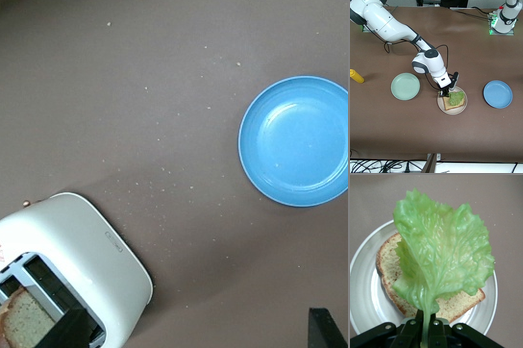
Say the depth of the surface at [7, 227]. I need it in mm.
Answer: 479
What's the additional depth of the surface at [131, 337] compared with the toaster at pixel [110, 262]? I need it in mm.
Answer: 110
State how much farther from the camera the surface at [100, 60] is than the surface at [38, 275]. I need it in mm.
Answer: 107
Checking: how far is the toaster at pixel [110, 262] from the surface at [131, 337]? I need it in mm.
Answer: 190
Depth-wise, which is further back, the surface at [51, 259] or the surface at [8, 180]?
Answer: surface at [8, 180]
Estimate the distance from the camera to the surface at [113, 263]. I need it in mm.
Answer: 541
